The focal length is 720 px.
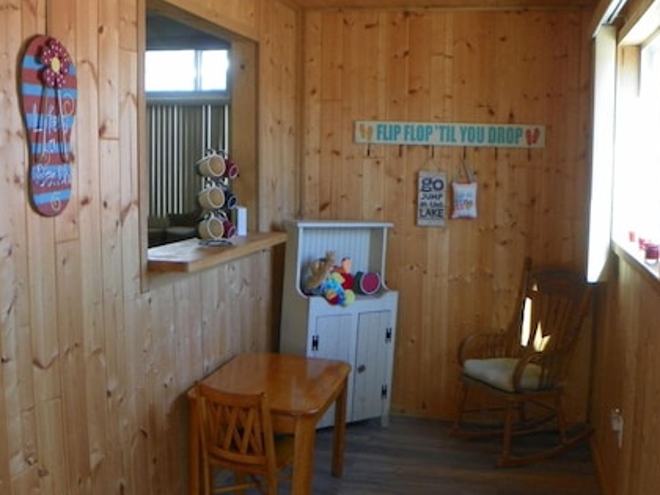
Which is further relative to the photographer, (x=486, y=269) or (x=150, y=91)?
(x=150, y=91)

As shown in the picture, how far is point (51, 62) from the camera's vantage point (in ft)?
6.84

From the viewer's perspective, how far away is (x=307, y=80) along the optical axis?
432cm

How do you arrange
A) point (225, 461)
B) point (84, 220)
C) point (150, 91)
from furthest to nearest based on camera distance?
1. point (150, 91)
2. point (225, 461)
3. point (84, 220)

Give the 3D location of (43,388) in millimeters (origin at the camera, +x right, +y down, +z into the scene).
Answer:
(-833, 411, 2164)

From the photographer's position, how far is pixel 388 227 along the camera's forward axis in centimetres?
420

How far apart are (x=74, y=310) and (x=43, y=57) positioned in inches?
30.4

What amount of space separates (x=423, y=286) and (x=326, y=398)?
1.45m

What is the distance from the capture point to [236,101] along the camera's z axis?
3.75m

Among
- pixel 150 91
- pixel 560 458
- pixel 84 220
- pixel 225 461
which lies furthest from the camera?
pixel 150 91

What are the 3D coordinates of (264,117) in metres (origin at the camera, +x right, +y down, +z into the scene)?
(-0.34, -0.69, 3.81)

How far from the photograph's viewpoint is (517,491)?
342cm

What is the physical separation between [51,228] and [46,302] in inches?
8.5

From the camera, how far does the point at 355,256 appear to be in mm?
4361

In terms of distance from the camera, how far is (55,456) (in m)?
2.24

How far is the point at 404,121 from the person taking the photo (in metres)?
4.23

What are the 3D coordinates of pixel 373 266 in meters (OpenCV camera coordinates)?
(0.26, 0.11, 4.35)

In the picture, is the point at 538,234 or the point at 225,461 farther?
the point at 538,234

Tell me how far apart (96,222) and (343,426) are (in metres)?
1.75

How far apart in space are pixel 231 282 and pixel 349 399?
40.8 inches

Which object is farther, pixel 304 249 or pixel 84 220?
pixel 304 249

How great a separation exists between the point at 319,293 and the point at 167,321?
1.25 meters

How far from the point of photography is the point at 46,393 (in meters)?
2.18
